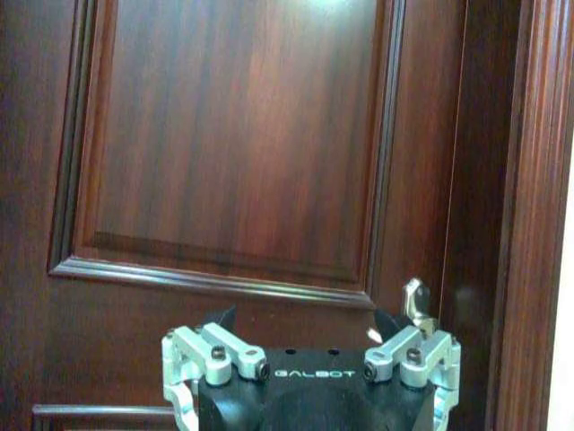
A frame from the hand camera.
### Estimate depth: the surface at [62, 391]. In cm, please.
about 36 centimeters

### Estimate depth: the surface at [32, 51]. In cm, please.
about 35 centimeters

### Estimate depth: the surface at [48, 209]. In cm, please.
about 36 centimeters

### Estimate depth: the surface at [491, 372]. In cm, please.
about 39 centimeters

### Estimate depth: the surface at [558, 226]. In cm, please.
about 38 centimeters

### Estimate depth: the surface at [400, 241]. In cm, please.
about 47 centimeters

